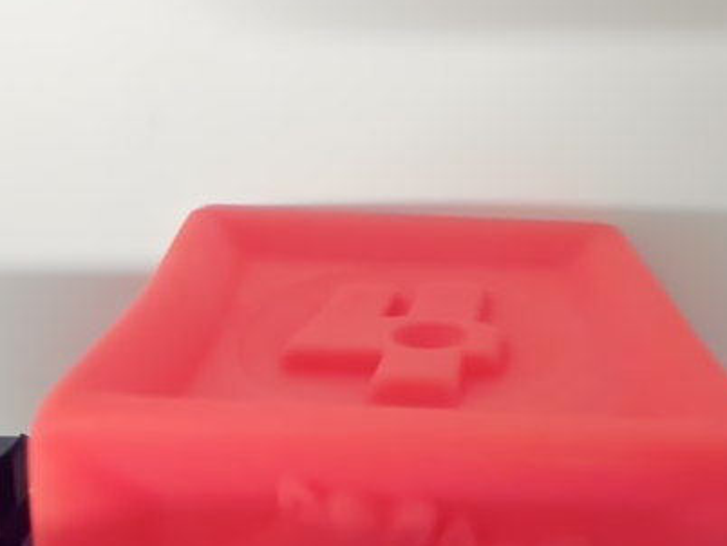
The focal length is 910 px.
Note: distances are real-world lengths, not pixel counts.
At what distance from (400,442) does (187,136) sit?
0.056 metres

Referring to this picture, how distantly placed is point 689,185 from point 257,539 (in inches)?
2.65

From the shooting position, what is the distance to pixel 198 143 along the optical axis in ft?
0.361

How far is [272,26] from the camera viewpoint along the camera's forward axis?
0.105m

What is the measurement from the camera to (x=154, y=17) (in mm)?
105

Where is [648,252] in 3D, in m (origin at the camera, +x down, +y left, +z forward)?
(-0.003, -0.035, 0.111)

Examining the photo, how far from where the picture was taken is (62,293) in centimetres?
11.8

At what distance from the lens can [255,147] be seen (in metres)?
0.110

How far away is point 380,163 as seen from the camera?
109 millimetres

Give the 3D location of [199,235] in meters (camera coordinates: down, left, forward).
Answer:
(-0.004, 0.018, 0.105)

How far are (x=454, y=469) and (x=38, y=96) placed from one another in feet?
0.230

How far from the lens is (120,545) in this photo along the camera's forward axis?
71 mm

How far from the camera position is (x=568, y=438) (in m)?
0.068

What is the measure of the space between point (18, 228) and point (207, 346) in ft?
0.133

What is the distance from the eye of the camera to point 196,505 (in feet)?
0.229

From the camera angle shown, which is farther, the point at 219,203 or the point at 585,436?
the point at 219,203

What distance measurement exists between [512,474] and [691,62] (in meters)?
0.059

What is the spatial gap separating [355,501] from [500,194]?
5.1 cm

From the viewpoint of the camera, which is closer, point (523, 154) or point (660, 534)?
point (660, 534)

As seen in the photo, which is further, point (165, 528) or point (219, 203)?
point (219, 203)

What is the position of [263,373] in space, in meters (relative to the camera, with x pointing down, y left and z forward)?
(0.009, 0.009, 0.084)
